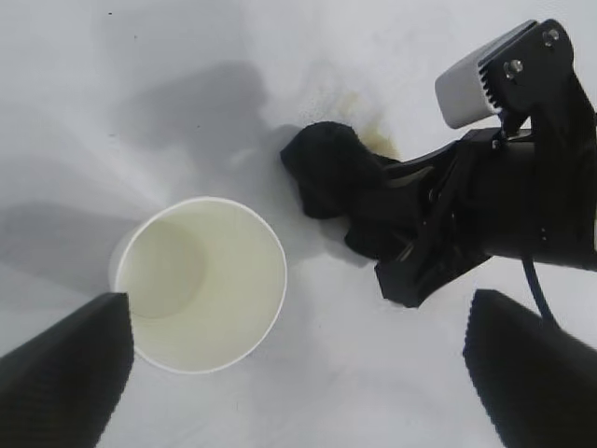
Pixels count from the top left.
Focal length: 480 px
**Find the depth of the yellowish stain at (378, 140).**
~33.5 centimeters

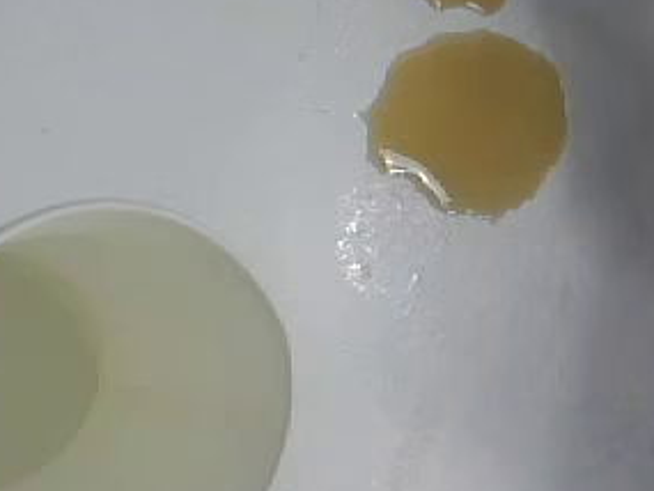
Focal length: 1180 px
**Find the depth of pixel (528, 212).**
~34.0 centimeters

